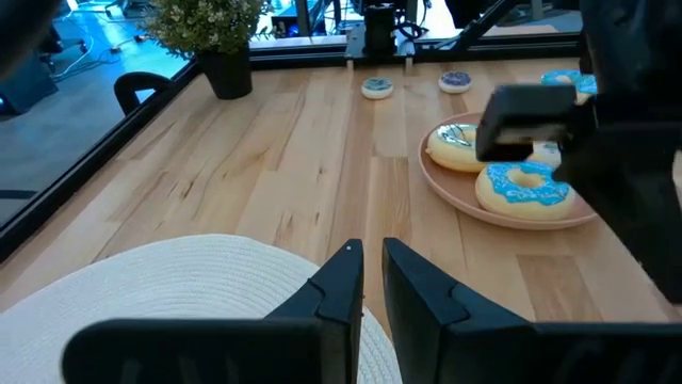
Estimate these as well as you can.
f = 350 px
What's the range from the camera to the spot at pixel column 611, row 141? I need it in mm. about 148 mm
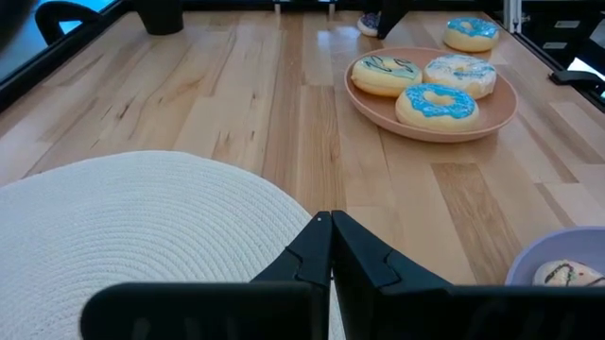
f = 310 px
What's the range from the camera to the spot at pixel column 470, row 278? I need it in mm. about 217 mm
